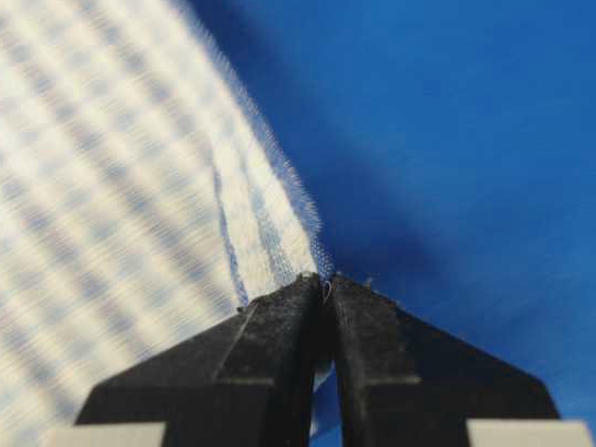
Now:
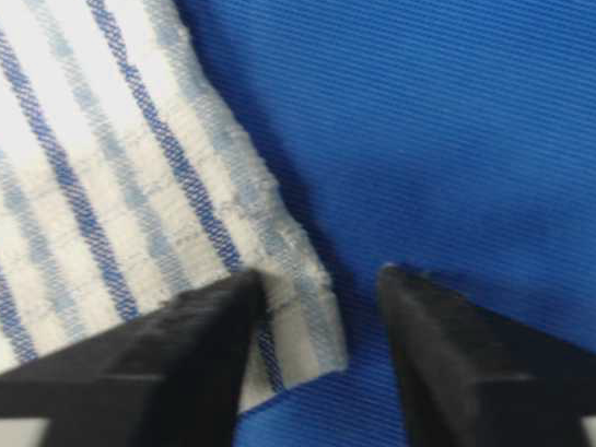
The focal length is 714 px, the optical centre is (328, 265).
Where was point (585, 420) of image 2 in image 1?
on the gripper
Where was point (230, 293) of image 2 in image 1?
on the gripper
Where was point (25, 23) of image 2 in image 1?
out of view
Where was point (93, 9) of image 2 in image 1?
out of view
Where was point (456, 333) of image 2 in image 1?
on the gripper
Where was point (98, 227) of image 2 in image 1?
out of view
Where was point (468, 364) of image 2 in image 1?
on the gripper
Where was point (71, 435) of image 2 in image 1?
on the gripper
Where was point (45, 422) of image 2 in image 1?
on the gripper
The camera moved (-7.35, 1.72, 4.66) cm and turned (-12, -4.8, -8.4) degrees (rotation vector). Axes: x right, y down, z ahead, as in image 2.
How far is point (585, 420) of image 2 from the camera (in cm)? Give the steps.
Match in image 1: it moves with the camera, so can't triangulate
Depth by eye ~ 8.1 cm
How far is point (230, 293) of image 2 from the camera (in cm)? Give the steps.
Match in image 1: it moves with the camera, so can't triangulate
Depth by eye ~ 13.5 cm
